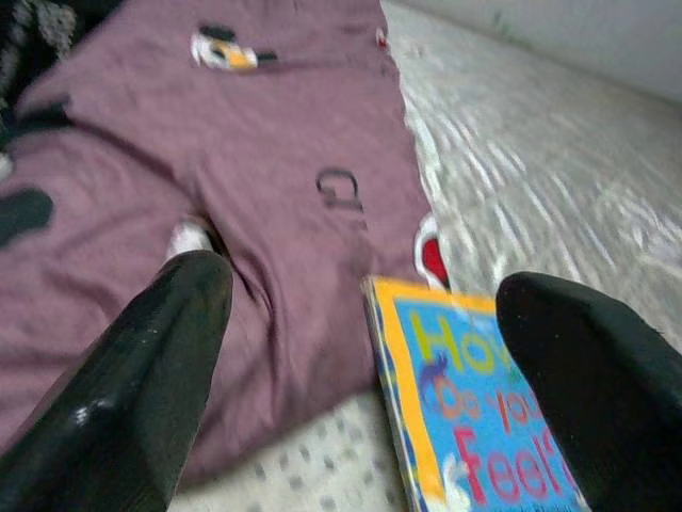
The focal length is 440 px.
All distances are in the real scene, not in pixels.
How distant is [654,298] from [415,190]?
33.7 centimetres

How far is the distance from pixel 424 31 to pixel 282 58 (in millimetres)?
634

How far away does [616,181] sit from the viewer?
0.773 meters

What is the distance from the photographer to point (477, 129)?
739 mm

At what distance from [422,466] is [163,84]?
1.507 feet

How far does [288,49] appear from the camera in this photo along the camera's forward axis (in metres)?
0.668

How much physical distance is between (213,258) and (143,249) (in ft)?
0.748

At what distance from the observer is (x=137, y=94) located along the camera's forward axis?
1.463 ft

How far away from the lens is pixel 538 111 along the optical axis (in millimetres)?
932

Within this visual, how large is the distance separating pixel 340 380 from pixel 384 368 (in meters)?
0.035

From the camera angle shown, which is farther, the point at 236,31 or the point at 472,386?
the point at 236,31

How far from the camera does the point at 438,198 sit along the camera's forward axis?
52.9cm

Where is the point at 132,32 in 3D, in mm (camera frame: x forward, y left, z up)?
(561, 276, 293)

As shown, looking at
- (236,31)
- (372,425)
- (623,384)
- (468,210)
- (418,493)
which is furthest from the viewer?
(236,31)

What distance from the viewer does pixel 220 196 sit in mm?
278

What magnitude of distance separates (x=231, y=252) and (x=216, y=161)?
0.074 metres

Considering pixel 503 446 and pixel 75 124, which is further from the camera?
pixel 75 124

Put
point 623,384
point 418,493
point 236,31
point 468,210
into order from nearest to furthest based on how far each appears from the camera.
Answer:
point 623,384
point 418,493
point 468,210
point 236,31

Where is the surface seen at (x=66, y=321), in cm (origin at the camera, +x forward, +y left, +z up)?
(23.0, 14.8, -3.5)

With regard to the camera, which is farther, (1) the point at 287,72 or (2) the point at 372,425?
(1) the point at 287,72

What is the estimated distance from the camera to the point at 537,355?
8.6 cm

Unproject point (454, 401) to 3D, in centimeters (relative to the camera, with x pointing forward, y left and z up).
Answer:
(29.4, -7.6, -10.0)

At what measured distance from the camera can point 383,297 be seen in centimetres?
32.7
